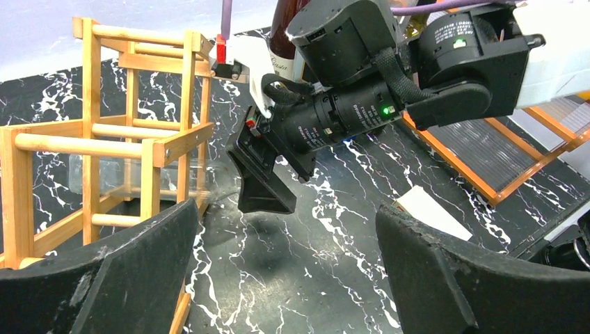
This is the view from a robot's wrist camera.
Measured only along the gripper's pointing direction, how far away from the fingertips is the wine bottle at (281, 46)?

16.1 in

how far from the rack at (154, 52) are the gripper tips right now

14.6 in

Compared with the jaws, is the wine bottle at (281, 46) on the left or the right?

left

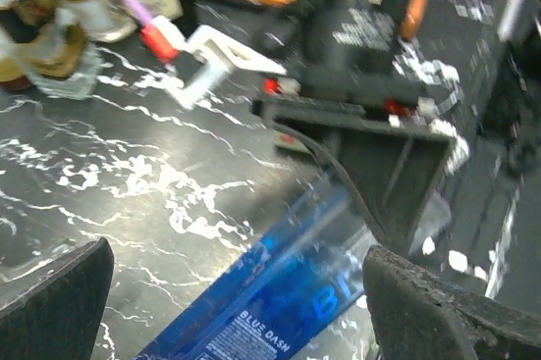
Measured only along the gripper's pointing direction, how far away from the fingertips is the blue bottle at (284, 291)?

1.7 in

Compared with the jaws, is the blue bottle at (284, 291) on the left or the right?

right

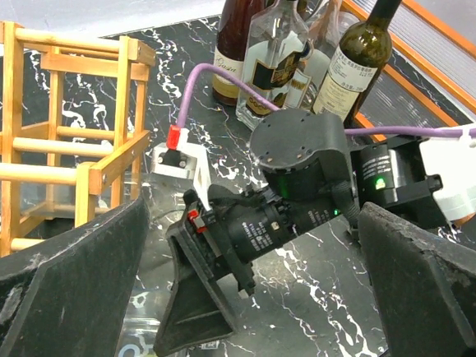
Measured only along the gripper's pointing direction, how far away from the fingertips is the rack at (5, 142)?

5.9 in

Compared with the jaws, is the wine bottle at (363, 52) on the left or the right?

right

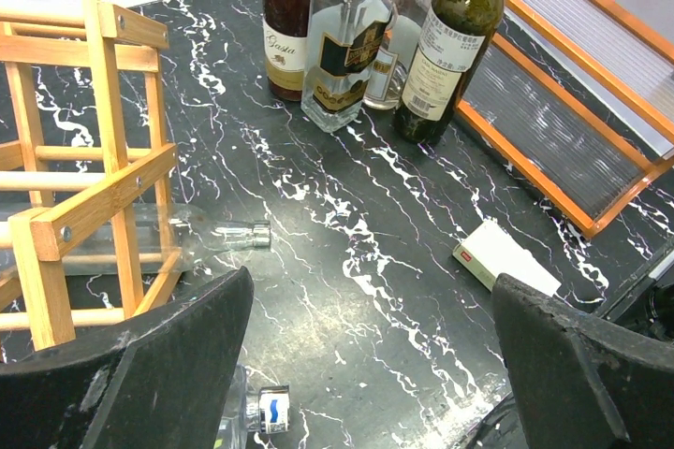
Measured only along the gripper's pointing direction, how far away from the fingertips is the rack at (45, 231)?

1.3 in

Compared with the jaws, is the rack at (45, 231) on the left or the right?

left

